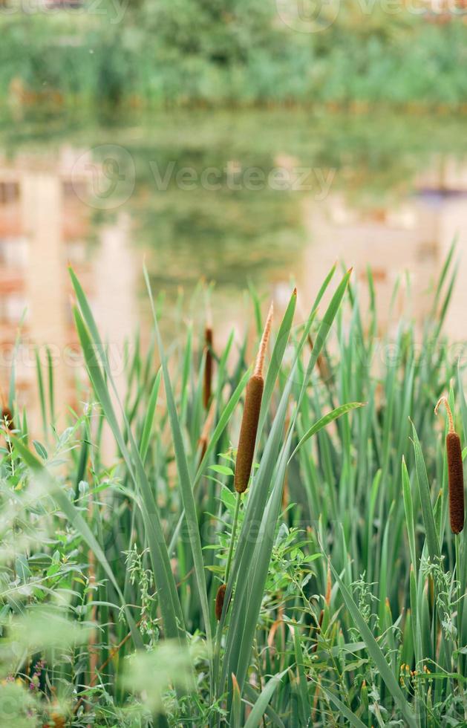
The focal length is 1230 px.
How far from the camera would you say the tall green grass blade located at [183, 475] is?
A: 3.61 m
B: 1.85 m
B: 1.85 m
Along the viewing direction, how far away is pixel [207, 515]?
A: 1.34 m
B: 2.10 m
C: 3.30 m
D: 0.85 m
B: 2.10 m
Report the depth value at pixel [428, 372].
A: 2.20 m
B: 1.32 m
C: 6.09 m
D: 3.66 m
A: 2.20 m
How much is the distance from the tall green grass blade located at [183, 475] to pixel [207, 515]?
A: 0.27 m
B: 0.11 m
C: 0.17 m
D: 0.07 m
A: 0.27 m
How far does pixel [297, 489] lie from the point of view of this shot?
A: 1.09 m
B: 2.08 m
B: 2.08 m
Distance of pixel [205, 504] from the lens?
A: 1.32 m
B: 0.83 m
C: 2.10 m
C: 2.10 m
